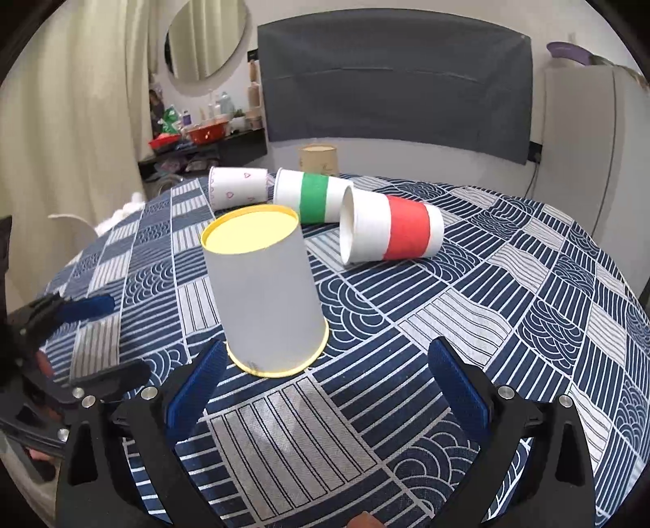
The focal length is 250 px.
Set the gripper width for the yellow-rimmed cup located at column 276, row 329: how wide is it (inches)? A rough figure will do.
~2 inches

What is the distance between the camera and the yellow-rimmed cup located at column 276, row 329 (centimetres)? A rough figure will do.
~13 centimetres

